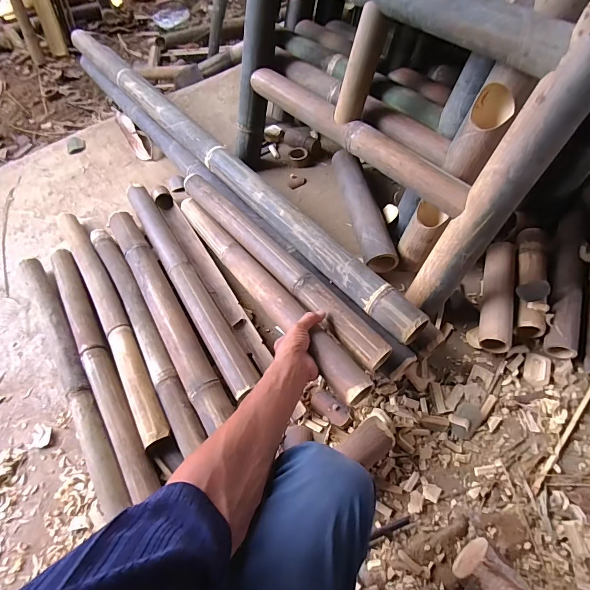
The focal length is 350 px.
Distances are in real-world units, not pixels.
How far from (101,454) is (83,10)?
2255 millimetres

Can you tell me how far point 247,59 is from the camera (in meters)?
0.800

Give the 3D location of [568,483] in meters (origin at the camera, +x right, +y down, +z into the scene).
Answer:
(0.434, 0.298, 0.556)

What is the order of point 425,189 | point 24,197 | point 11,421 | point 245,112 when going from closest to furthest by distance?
1. point 425,189
2. point 11,421
3. point 245,112
4. point 24,197

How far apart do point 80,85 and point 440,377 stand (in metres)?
1.937

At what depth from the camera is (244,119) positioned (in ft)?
2.924

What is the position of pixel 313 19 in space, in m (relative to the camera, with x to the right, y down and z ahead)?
(0.050, -0.725, 0.924)

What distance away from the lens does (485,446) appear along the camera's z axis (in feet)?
1.968

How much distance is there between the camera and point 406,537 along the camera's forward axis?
1.777 ft

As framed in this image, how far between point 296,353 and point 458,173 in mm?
423

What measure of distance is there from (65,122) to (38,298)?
3.838 ft

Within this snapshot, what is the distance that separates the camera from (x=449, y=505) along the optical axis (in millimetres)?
559

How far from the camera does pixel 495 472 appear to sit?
57.8 cm

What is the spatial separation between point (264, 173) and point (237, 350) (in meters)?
0.570

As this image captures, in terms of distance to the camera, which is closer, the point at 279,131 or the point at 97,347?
the point at 97,347

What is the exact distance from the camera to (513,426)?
2.010 feet

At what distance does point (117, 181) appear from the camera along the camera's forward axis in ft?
3.315

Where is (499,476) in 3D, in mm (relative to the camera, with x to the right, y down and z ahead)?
(334, 297, 573)

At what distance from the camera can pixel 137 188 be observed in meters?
0.898

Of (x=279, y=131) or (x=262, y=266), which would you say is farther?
(x=279, y=131)

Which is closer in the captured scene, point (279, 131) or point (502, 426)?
point (502, 426)

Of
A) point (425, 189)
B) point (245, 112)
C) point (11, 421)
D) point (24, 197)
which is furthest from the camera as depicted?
point (24, 197)

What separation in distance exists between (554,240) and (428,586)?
713 millimetres
